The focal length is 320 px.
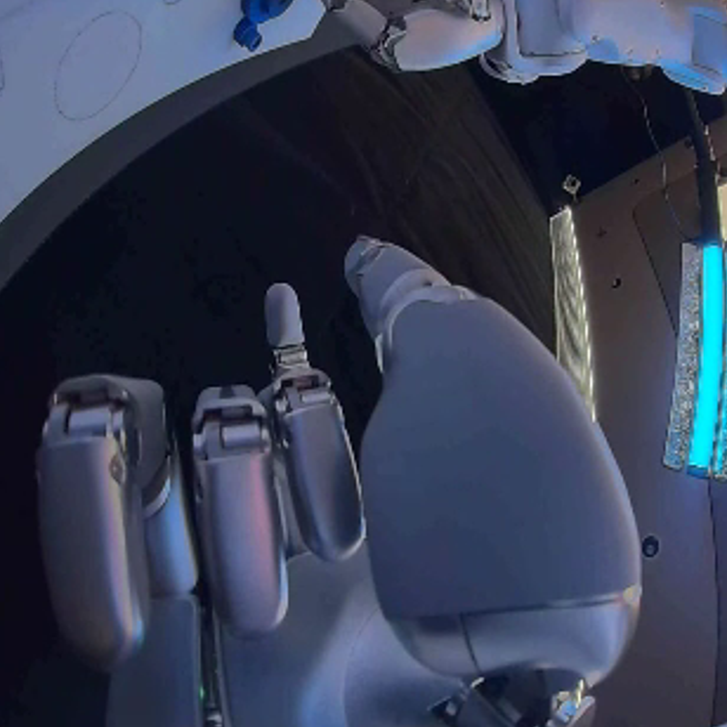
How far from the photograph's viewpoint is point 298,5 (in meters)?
0.255

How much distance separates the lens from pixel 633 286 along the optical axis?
1808mm

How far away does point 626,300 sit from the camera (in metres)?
1.820

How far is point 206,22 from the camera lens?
6.80 inches

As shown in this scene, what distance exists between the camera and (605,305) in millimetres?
1963
